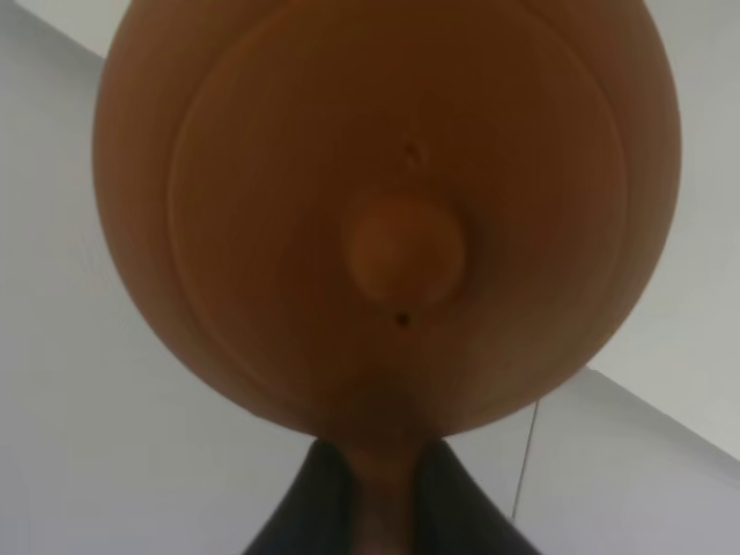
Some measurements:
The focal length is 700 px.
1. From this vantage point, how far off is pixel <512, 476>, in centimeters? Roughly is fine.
38cm
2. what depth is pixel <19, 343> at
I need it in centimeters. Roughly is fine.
29cm
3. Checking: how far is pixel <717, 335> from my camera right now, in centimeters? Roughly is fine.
32cm
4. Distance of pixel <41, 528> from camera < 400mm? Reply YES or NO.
YES
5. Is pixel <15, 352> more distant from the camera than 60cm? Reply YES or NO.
NO
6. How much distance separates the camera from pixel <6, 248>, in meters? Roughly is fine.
0.28m
